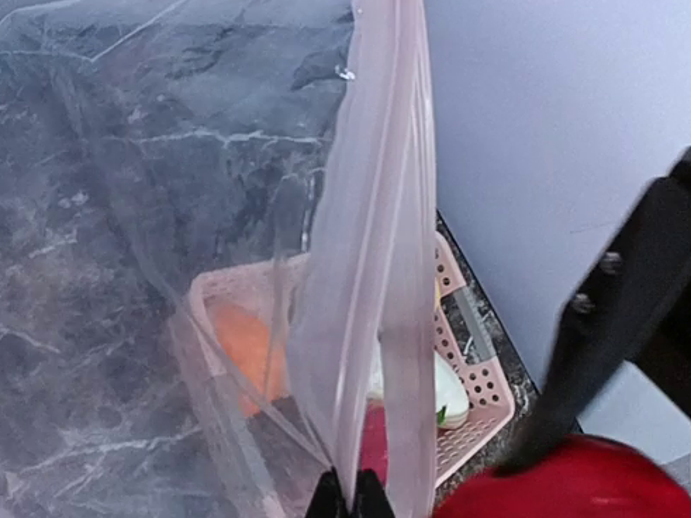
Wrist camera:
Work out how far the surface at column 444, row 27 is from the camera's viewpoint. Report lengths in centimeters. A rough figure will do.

I'd estimate 65 centimeters.

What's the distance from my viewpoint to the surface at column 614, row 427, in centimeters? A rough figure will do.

Roughly 67 centimeters.

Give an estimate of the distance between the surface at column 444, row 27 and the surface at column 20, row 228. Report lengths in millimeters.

I get 617 millimeters.

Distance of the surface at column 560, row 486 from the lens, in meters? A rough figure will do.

About 0.09 meters from the camera.

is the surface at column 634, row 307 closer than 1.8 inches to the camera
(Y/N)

N

